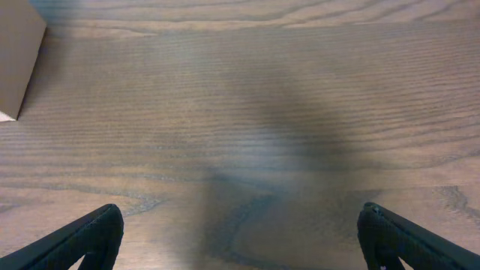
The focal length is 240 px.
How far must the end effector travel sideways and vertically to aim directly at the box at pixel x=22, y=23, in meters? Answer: left by 0.220, then up by 0.071
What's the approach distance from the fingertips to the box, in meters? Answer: 0.196
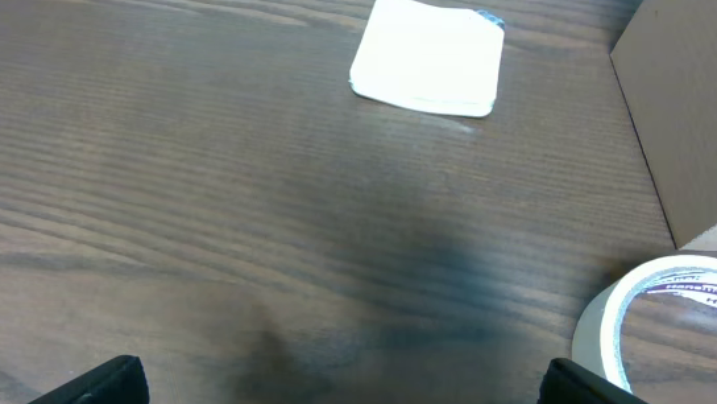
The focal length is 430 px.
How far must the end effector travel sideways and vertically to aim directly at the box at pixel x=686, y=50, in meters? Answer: right by 0.158, then up by 0.060
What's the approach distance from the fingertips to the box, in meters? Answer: 0.138
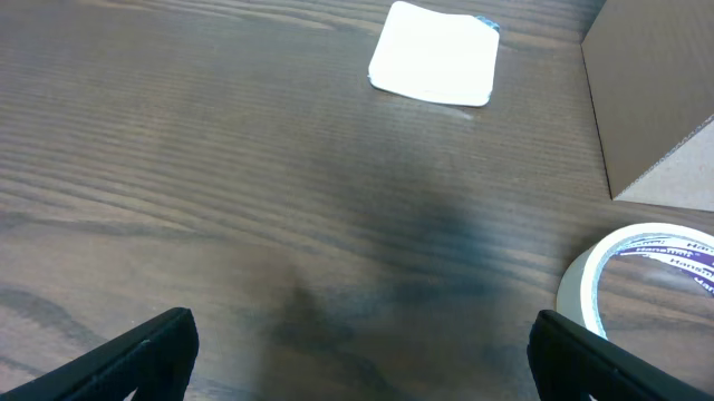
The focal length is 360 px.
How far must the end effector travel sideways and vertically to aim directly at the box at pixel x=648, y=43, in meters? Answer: right by 0.148, then up by 0.064
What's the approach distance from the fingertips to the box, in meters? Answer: 0.129
